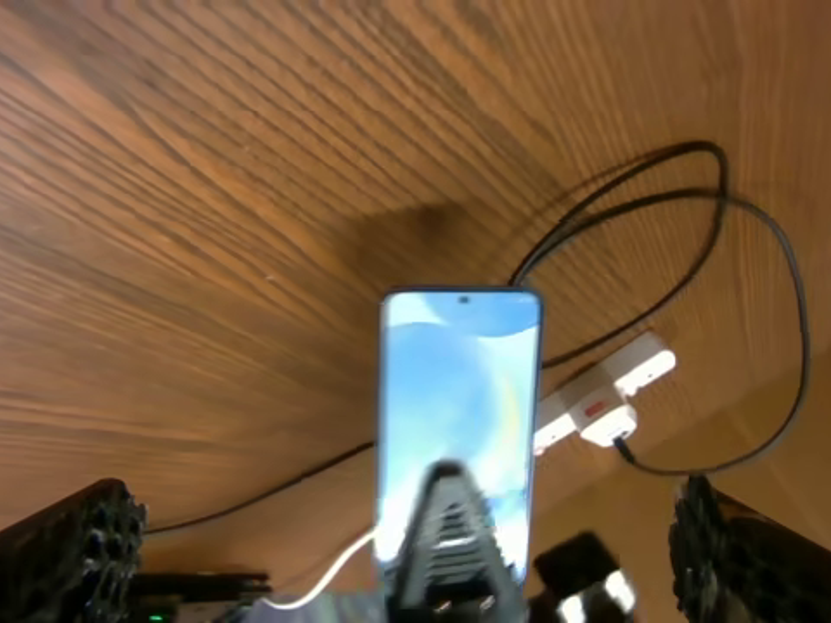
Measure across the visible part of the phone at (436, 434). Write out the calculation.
Actual size ≈ 7.4 cm
Endpoints: (379, 433), (532, 438)
Size in pixels = √((532 − 379)² + (438 − 433)²) = 153 px
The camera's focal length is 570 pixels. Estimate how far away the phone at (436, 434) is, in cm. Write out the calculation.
Depth = focal length × actual size ÷ size in pixels = 570 × 7.4 ÷ 153 = 27.6 cm
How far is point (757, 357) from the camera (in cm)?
68.8
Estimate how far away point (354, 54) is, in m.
0.21
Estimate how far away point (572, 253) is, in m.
0.37
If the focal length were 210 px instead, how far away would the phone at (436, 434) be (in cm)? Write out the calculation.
Depth = focal length × actual size ÷ size in pixels = 210 × 7.4 ÷ 153 = 10.2 cm
